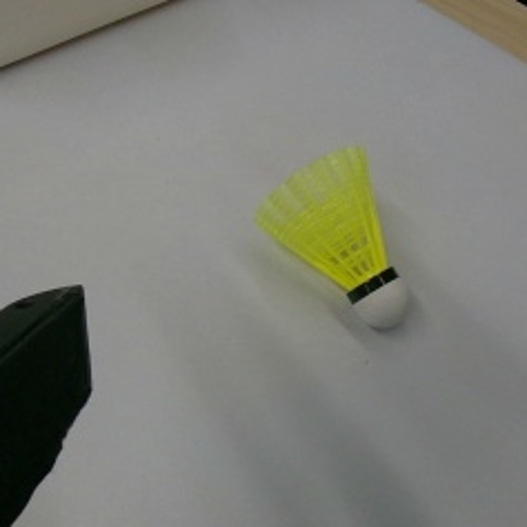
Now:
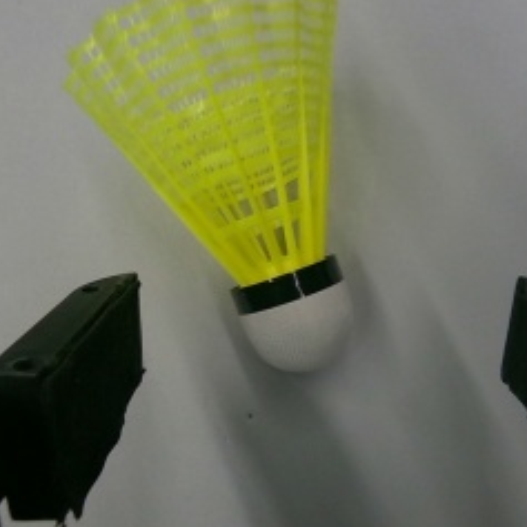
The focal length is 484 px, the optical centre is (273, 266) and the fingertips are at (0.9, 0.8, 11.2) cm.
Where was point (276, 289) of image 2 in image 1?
[367, 286]
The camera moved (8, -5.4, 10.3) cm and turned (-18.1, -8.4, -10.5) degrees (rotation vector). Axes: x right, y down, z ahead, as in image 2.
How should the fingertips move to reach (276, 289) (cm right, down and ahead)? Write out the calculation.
Match in image 1: (367, 286)
Lens distortion: small
With the camera's turn undone = (367, 286) rotated by (18.1, 8.4, 10.5) degrees = (457, 153)
Shift in x = 457 - 276 = 181 px
Pixels from centre = 457 - 273 = 184 px
Depth = (focal length · move right - pixels from centre · move ahead) / shift = (484 · 8 - 184 · 10.3) / 181 = (3872 - 1895.2) / 181 = 1976.8 / 181 = 10.9 cm
Right of the camera = (x - centre x) · depth / focal length = (276 - 273) · 10.9 / 484 = 0.1 cm
Down from the camera = (y - centre y) · depth / focal length = (289 - 266) · 10.9 / 484 = 0.5 cm
Offset = (right, down, depth) - fingertips = (0.1, 0.5, 10.9) - (0.9, 0.8, 11.2) = (-0.8, -0.3, -0.3) cm
Between the fingers? yes
